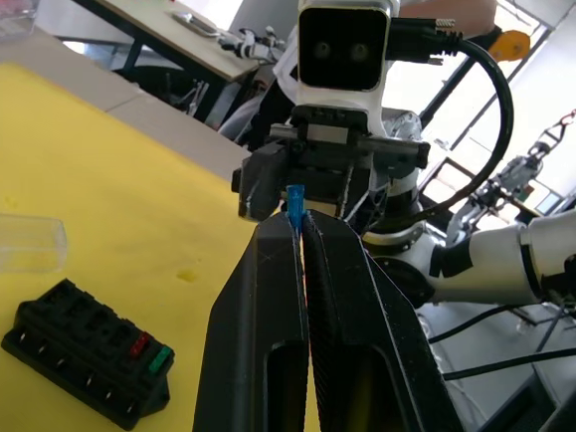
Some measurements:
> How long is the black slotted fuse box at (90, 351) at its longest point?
10.5 cm.
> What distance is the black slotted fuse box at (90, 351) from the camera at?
21.6 cm.
